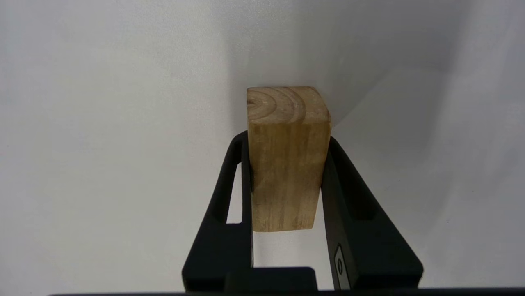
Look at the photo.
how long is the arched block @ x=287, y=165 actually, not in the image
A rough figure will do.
6 centimetres
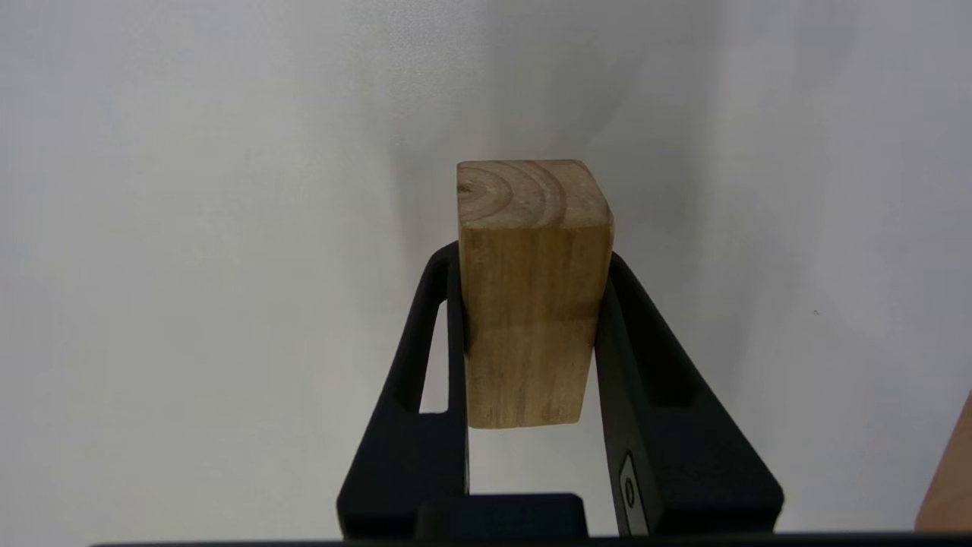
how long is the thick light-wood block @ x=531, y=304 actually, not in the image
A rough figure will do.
6 centimetres
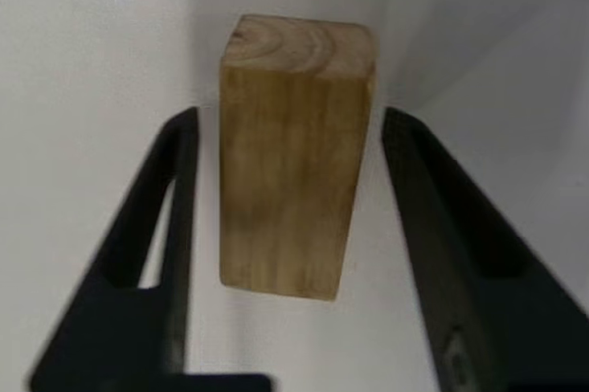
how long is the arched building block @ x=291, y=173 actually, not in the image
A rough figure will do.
7 centimetres
